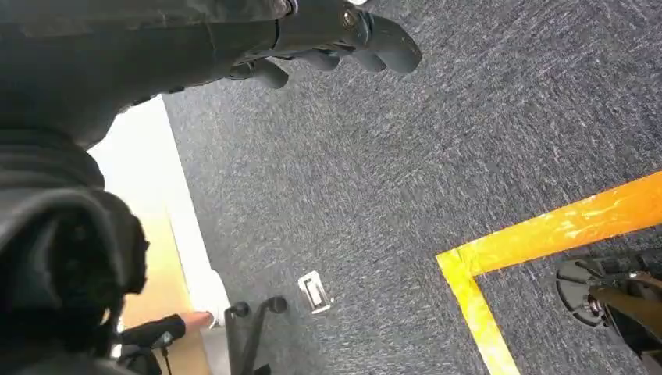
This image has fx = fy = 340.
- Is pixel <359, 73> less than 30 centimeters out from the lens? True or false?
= False
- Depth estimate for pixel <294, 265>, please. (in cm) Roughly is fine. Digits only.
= 107
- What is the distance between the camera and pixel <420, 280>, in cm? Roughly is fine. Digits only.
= 70
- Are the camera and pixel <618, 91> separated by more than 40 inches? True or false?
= False
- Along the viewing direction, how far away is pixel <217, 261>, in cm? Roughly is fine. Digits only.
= 158
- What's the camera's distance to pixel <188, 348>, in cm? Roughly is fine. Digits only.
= 148
